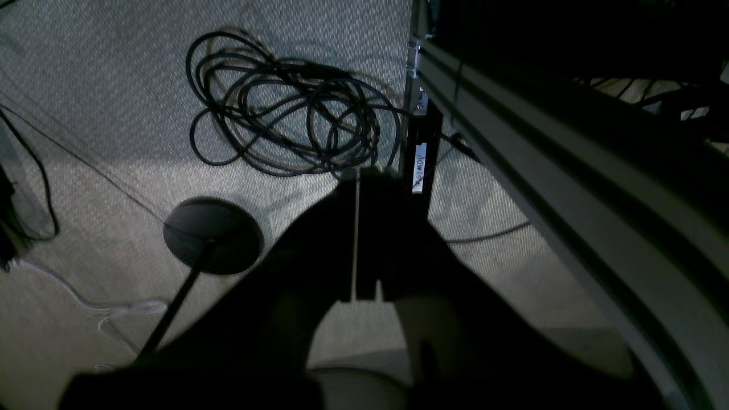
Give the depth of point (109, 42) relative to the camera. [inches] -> 14.8 inches
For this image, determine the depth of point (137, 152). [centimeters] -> 45.1 centimeters
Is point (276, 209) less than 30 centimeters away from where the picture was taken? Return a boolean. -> False
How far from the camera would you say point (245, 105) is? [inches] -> 16.4 inches
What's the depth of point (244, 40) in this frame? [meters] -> 0.376 meters
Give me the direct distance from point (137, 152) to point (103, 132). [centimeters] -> 4.9 centimeters
